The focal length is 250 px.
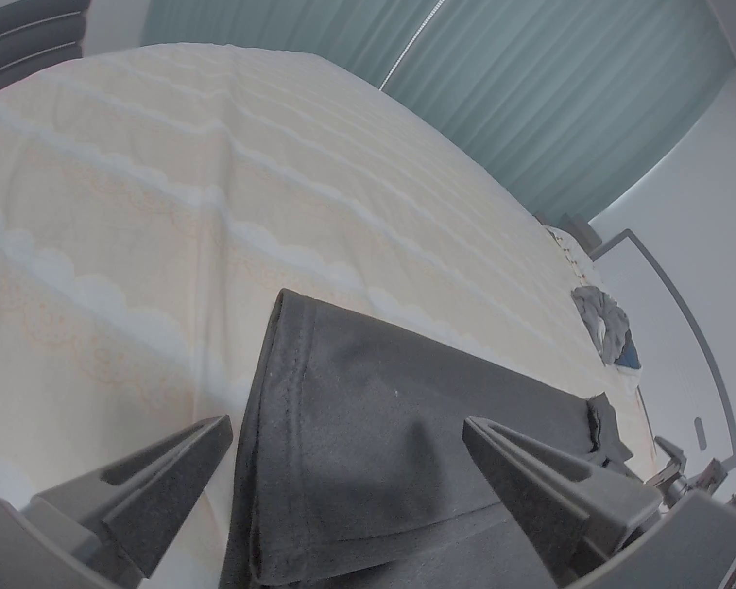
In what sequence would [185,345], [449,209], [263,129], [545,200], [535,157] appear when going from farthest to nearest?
[545,200] > [535,157] > [449,209] > [263,129] > [185,345]

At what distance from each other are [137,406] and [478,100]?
1.689m

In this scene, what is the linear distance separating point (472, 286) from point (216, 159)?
0.240 metres

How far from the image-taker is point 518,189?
1.502 meters

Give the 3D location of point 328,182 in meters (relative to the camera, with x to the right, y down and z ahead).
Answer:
(-0.030, -0.089, 0.189)

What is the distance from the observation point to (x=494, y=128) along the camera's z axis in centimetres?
123.3

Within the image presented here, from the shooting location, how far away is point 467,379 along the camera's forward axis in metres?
0.161

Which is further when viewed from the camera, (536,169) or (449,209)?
(536,169)

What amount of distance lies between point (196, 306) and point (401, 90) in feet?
5.121

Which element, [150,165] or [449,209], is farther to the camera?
[449,209]

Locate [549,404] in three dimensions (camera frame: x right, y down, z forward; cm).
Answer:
(18.3, 10.7, 20.9)

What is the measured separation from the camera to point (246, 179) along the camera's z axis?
137mm

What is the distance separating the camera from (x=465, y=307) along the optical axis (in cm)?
21.3

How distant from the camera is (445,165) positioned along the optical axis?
1.675ft

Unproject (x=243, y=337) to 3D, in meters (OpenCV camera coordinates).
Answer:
(-0.048, 0.017, 0.090)

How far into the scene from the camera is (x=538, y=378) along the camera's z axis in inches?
9.23

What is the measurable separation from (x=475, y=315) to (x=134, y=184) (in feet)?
0.850

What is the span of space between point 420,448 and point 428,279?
12.5cm

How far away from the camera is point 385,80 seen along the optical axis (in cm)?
111.3

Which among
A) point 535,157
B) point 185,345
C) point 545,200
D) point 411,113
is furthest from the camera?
point 545,200

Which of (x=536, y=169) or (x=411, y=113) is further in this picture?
(x=536, y=169)

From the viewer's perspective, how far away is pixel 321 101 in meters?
0.333

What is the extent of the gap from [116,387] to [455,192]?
0.477 meters
